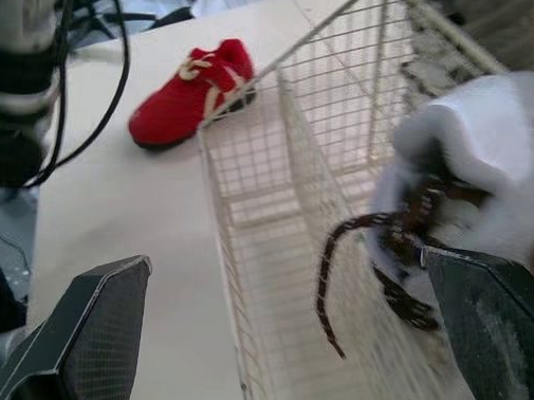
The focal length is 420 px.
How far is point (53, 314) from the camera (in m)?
0.069
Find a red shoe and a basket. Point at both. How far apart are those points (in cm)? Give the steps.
Red shoe: at (210, 76), depth ≈ 43.1 cm
Basket: at (302, 124), depth ≈ 26.1 cm
Offset across the image ≈ 12.7 cm
Depth offset = 43.1 − 26.1 = 17.0 cm
Distance = √(offset across the image² + depth offset²) = √(12.7² + 17.0²) = 21.2 cm
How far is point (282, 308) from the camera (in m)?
0.321
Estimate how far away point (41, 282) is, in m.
0.364
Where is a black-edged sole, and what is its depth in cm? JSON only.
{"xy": [159, 148], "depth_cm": 45.4}
